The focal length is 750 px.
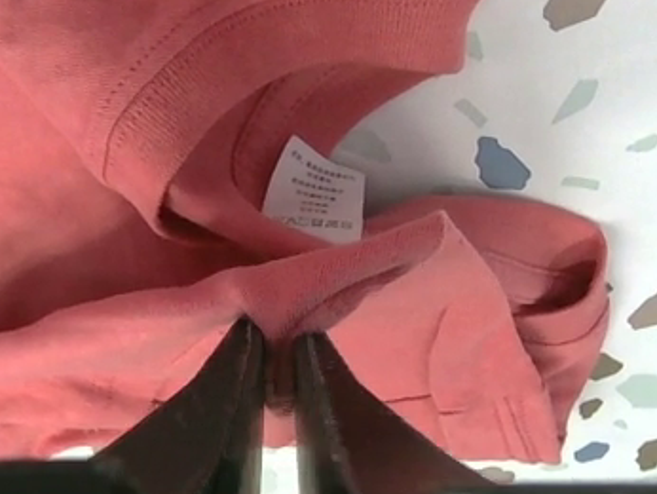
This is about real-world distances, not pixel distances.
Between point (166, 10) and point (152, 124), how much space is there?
0.026m

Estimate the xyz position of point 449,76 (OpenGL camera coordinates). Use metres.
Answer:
(0.031, 0.044, -0.194)

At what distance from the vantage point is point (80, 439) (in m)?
0.284

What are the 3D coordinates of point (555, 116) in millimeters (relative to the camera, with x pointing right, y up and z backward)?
(60, 35, -201)

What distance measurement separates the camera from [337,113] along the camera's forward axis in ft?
0.631

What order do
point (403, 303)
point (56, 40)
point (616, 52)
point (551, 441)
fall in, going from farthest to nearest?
point (551, 441), point (403, 303), point (616, 52), point (56, 40)

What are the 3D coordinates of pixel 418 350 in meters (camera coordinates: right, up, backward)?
(0.028, -0.032, -0.234)

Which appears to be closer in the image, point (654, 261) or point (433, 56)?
point (433, 56)

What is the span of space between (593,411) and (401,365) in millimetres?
97

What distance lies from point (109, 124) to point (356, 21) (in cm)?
5.9

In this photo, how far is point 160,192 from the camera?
0.534 ft

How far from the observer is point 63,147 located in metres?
0.210

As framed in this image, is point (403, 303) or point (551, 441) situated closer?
point (403, 303)

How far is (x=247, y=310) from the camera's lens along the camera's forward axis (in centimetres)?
14.2

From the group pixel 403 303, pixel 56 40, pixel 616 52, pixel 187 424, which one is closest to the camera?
pixel 187 424

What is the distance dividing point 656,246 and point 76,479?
0.748 ft

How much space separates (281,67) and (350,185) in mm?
43

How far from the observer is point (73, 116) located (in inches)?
6.39

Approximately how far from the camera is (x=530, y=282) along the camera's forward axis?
0.230m

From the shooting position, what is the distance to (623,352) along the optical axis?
0.267m

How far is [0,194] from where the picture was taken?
0.222 meters

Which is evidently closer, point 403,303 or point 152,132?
point 152,132
